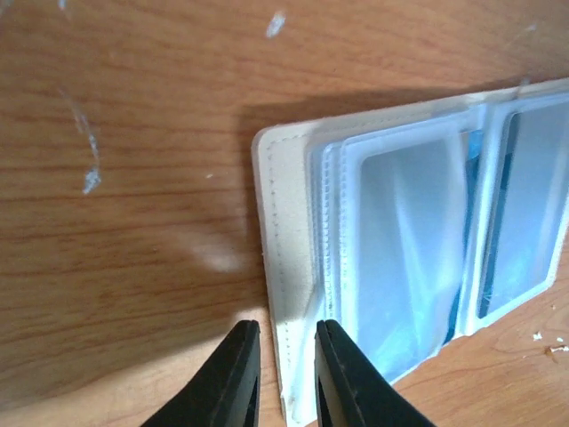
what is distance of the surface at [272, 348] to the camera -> Roughly 4.3 in from the viewpoint.
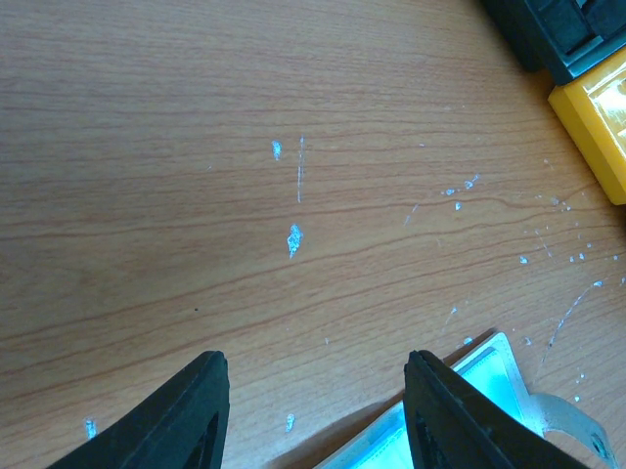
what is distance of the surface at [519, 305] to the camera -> Roughly 8.7 in from the viewpoint.
